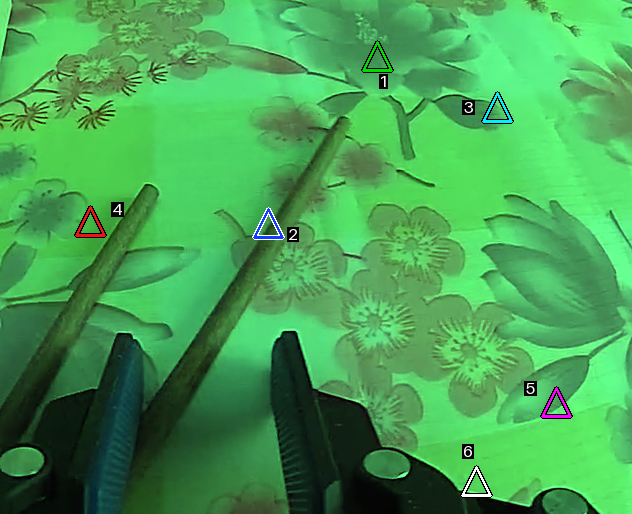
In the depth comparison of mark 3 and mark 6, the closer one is mark 6.
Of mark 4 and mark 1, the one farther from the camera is mark 1.
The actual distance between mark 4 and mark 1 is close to 12.1 cm.
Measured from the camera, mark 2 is 15.8 cm away.
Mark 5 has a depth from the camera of 14.0 cm.
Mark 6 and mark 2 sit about 8.6 cm from each other.
